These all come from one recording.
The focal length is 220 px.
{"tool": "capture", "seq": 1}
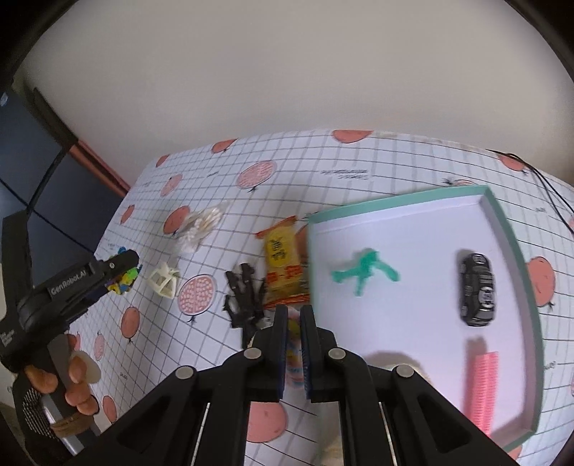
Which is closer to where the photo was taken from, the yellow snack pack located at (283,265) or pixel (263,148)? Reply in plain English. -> Checking the yellow snack pack located at (283,265) against pixel (263,148), the one with less depth is the yellow snack pack located at (283,265).
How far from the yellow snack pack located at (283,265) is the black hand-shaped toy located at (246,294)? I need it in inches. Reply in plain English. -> A string stretched from the black hand-shaped toy located at (246,294) to the yellow snack pack located at (283,265) would measure 2.1 inches.
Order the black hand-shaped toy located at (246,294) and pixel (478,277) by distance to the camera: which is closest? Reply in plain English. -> Between the black hand-shaped toy located at (246,294) and pixel (478,277), the one more in the foreground is pixel (478,277).
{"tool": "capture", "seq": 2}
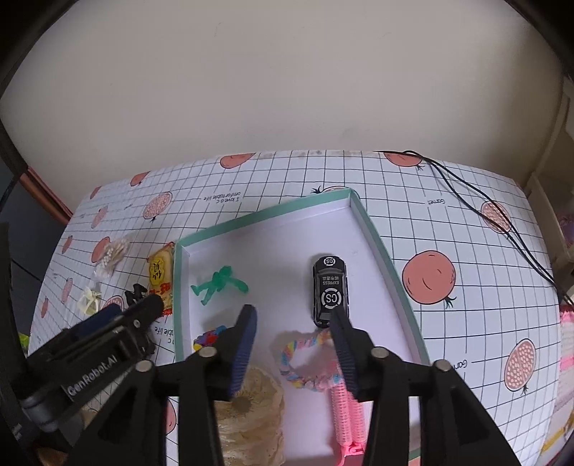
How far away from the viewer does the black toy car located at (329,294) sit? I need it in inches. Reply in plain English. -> The image puts the black toy car located at (329,294) at a depth of 7.4 inches.
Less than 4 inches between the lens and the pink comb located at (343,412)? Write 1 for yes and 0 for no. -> 0
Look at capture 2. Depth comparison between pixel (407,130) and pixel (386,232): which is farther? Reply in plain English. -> Between pixel (407,130) and pixel (386,232), the one lying at greater depth is pixel (407,130).
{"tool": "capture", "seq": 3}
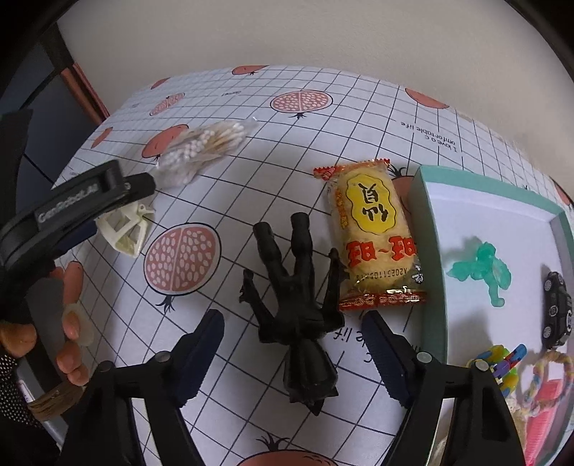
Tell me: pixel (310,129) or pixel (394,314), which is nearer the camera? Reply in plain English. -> Comparing pixel (310,129) and pixel (394,314), the smaller distance from the camera belongs to pixel (394,314).
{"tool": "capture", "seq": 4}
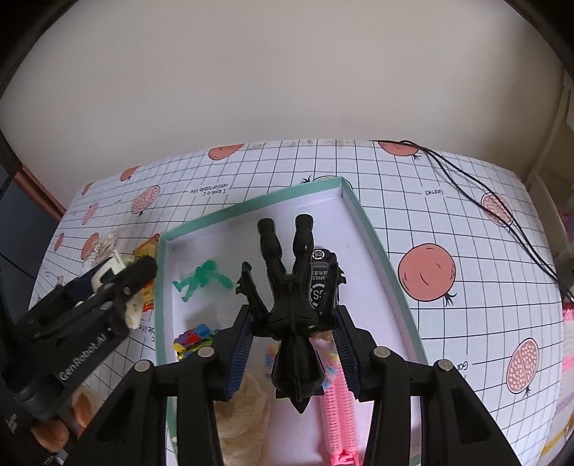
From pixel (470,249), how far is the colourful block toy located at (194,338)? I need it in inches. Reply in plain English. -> Pixel (470,249) and the colourful block toy located at (194,338) are 11.8 inches apart.
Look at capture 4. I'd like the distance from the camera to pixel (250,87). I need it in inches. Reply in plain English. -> Measured from the camera, pixel (250,87) is 11.4 inches away.
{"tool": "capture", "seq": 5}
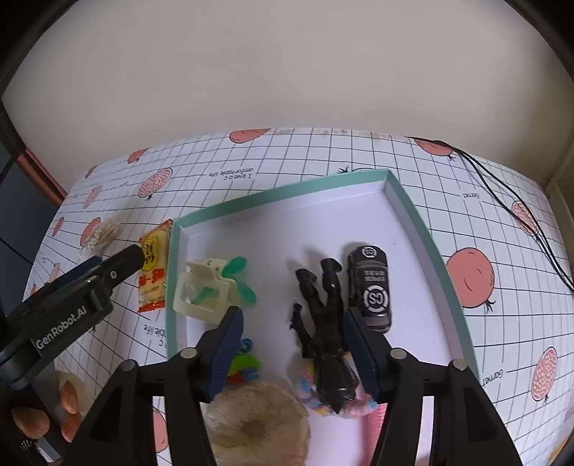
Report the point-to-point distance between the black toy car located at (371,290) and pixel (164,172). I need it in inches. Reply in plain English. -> The segment joining the black toy car located at (371,290) and pixel (164,172) has a length of 14.1 inches.
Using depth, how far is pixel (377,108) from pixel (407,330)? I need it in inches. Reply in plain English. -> Taking depth into account, pixel (377,108) and pixel (407,330) are 12.8 inches apart.
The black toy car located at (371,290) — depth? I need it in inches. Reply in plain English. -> In this image, the depth of the black toy car located at (371,290) is roughly 5.7 inches.
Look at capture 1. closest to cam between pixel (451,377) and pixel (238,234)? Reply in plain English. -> Between pixel (451,377) and pixel (238,234), the lens is nearest to pixel (451,377).
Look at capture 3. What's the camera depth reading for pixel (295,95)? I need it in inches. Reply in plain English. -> Pixel (295,95) has a depth from the camera of 8.7 inches.
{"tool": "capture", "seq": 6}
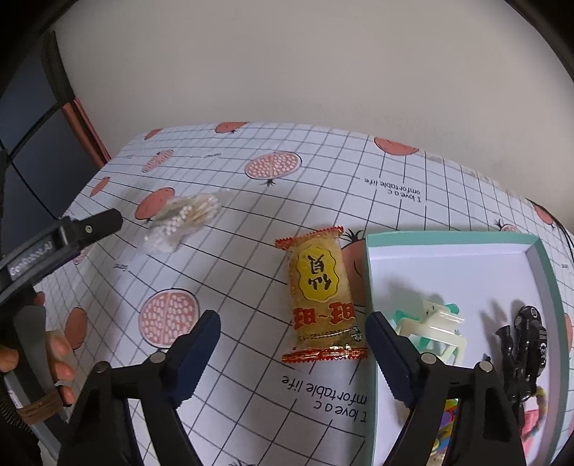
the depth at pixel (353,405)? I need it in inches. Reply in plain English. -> The range from the camera to pixel (353,405) is 4.7 inches.
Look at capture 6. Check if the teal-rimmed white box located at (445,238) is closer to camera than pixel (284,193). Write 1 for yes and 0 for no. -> 1
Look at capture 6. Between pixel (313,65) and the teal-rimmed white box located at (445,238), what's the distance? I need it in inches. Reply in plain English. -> The distance of pixel (313,65) from the teal-rimmed white box located at (445,238) is about 12.6 inches.
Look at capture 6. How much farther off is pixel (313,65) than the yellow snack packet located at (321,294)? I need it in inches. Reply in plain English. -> From the viewpoint, pixel (313,65) is farther than the yellow snack packet located at (321,294) by approximately 4.5 inches.
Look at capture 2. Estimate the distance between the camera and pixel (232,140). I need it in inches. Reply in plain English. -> The distance between the lens and pixel (232,140) is 15.4 inches.
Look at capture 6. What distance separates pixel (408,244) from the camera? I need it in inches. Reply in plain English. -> The estimated depth of pixel (408,244) from the camera is 6.3 inches.
